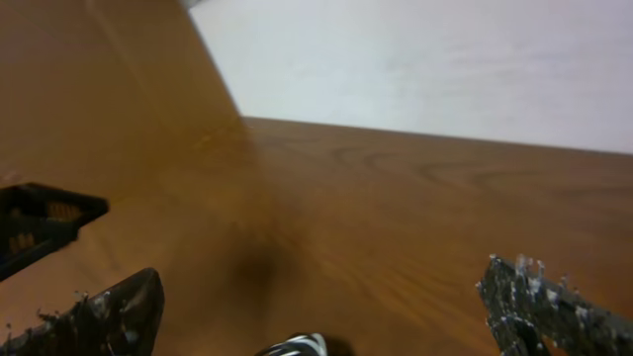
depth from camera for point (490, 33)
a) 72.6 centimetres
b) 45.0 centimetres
b) 45.0 centimetres
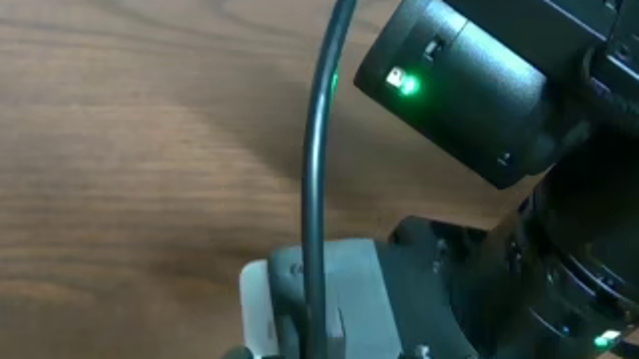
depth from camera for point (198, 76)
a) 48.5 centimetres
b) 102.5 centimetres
a) 48.5 centimetres
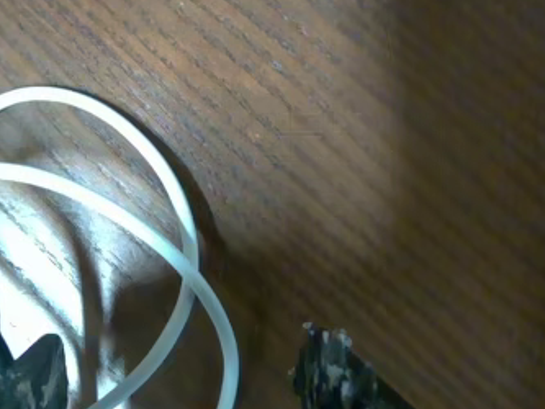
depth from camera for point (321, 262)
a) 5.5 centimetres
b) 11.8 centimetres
b) 11.8 centimetres
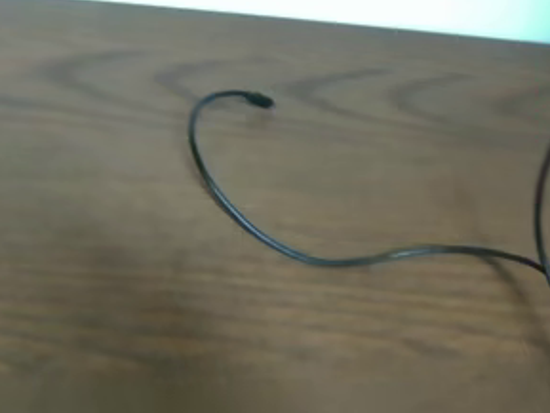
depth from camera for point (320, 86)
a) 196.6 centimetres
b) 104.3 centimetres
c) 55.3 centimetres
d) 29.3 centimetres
c) 55.3 centimetres
